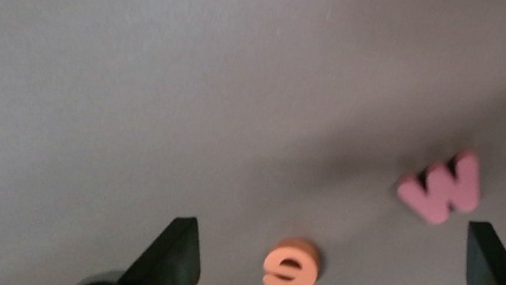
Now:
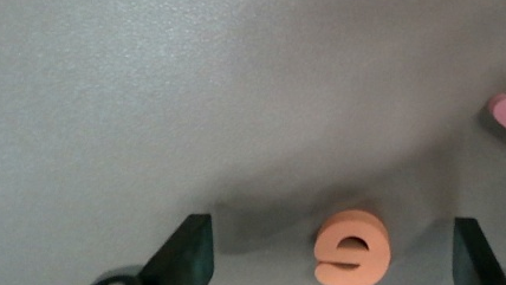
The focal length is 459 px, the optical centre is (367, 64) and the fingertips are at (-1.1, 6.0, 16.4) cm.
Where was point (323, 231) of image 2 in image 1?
[271, 252]
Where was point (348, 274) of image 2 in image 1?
[284, 284]
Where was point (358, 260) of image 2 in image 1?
[293, 275]
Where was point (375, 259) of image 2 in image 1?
[305, 278]
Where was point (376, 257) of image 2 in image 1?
[306, 276]
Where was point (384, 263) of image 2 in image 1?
[311, 281]
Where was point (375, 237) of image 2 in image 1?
[308, 263]
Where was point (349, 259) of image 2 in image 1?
[287, 273]
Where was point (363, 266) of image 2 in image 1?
[295, 280]
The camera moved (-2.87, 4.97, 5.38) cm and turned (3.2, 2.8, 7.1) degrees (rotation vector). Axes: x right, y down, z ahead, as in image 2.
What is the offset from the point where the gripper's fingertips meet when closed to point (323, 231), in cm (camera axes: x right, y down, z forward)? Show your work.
Same point in image 1: (271, 252)
Lens distortion: small
With the camera's turn undone = (271, 252) rotated by (-3.2, -2.8, -7.1) degrees = (271, 297)
Parallax in y = 297 − 231 = 66 px
Pixels from centre = 297 − 64 = 233 px
Depth = (focal length × move down − pixels from centre × move ahead) ÷ parallax = (459 × 4.97 − 233 × 5.38) ÷ 66 = (2281.23 − 1253.54) ÷ 66 = 1027.69 ÷ 66 = 15.6 cm
Right of the camera = (x − centre x) × depth ÷ focal length = (323 − 367) × 15.6 ÷ 459 = -1.5 cm
Down from the camera = (y − centre y) × depth ÷ focal length = (231 − 64) × 15.6 ÷ 459 = 5.7 cm
From the fingertips = (right, down, depth) − fingertips = (-1.5, 5.7, 15.6) − (-1.1, 6.0, 16.4) = (-0.4, -0.3, -0.8) cm
Between the fingers? yes
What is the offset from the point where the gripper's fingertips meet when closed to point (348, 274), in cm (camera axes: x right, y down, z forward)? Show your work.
Same point in image 1: (284, 284)
Lens distortion: small
With the camera's turn undone = (284, 284) rotated by (-3.2, -2.8, -7.1) degrees = (288, 329)
Parallax in x = 288 − 348 = -60 px
Pixels from centre = 288 − 367 = -79 px
Depth = (focal length × move right − pixels from centre × move ahead) ÷ parallax = (459 × (-2.87) − (-79) × 5.38) ÷ (-60) = (-1317.33 − (-425.02)) ÷ (-60) = -892.31 ÷ (-60) = 14.9 cm
Right of the camera = (x − centre x) × depth ÷ focal length = (348 − 367) × 14.9 ÷ 459 = -0.6 cm
Down from the camera = (y − centre y) × depth ÷ focal length = (274 − 64) × 14.9 ÷ 459 = 6.8 cm
From the fingertips = (right, down, depth) − fingertips = (-0.6, 6.8, 14.9) − (-1.1, 6.0, 16.4) = (0.5, 0.8, -1.5) cm
Between the fingers? yes
